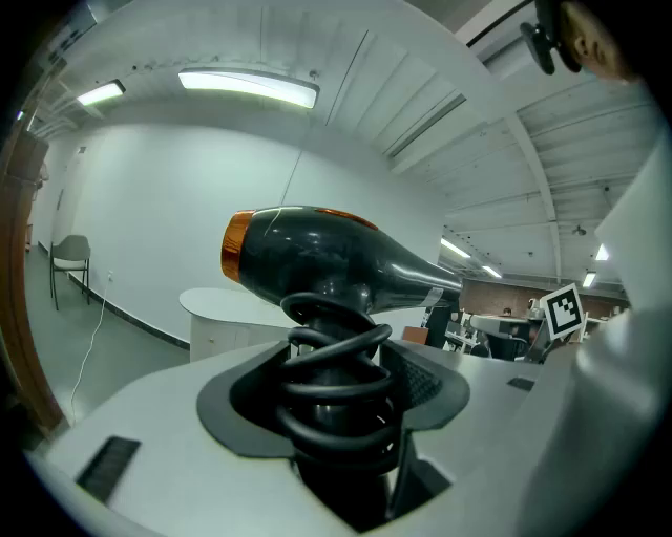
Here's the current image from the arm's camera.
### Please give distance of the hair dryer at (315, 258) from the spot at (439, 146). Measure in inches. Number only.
65.5

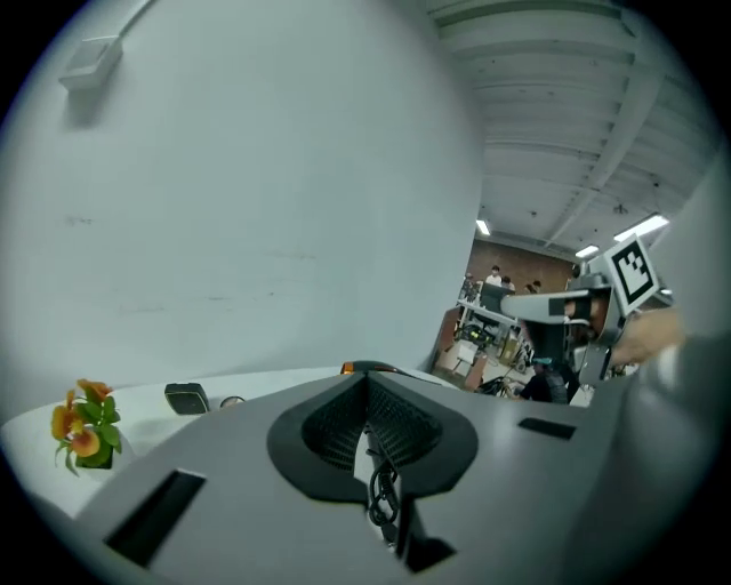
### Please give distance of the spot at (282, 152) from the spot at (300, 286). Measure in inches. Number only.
10.9

